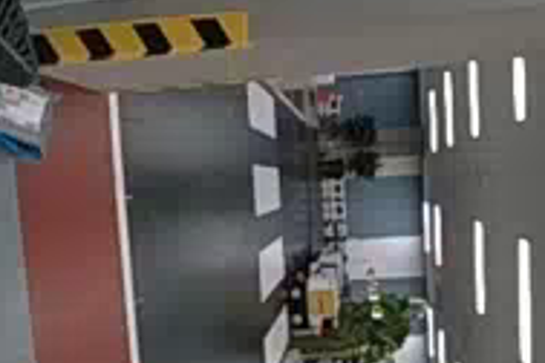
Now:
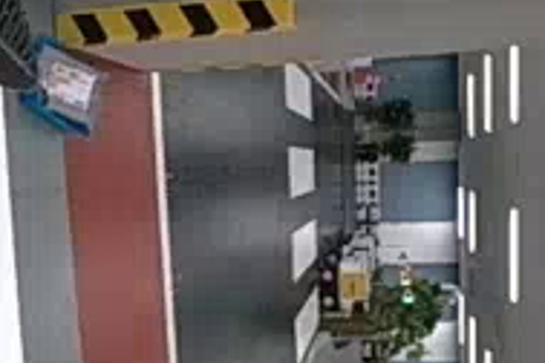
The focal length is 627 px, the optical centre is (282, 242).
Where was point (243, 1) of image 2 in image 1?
[197, 19]
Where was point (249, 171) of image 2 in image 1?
[211, 191]
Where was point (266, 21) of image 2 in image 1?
[221, 39]
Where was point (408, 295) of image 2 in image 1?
[376, 310]
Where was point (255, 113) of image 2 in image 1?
[217, 132]
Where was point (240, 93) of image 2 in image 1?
[202, 113]
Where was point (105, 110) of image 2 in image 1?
[58, 132]
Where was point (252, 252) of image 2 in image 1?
[217, 272]
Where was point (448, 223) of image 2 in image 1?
[414, 237]
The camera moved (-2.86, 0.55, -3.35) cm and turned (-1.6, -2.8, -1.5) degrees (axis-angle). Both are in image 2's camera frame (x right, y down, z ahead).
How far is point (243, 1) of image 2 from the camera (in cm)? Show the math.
Match in image 1: (197, 19)
Lens distortion: small
With the camera's turn undone = (197, 19) rotated by (1.6, 2.8, 1.5) degrees = (233, -1)
Shift in x = 233 - 243 = -10 px
Pixels from centre = 233 - 282 = -49 px
Depth = (focal length × move right - pixels from centre × move ahead) / shift = (627 × (-2.86) - (-49) × (-3.35)) / (-10) = (-1793.22 - 164.15) / (-10) = -1957.37 / (-10) = 195.7 cm
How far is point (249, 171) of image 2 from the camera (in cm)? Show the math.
Match in image 1: (211, 191)
Lens distortion: small
With the camera's turn undone = (211, 191) rotated by (1.6, 2.8, 1.5) degrees = (243, 172)
Shift in x = 243 - 249 = -6 px, too small to triangulate
Depth by eye ≈ 494.0 cm
